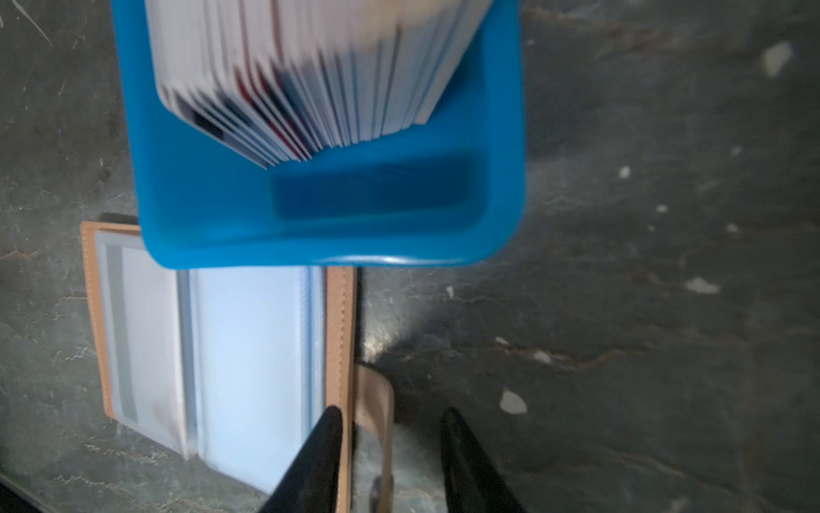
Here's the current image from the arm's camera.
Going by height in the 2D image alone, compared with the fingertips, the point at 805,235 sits higher.
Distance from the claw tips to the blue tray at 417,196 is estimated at 6.9 cm.
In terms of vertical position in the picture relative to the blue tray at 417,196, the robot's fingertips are further down.
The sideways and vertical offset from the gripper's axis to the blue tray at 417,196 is 0.6 cm to the right and 6.3 cm up.
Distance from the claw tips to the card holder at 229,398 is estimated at 7.8 cm.
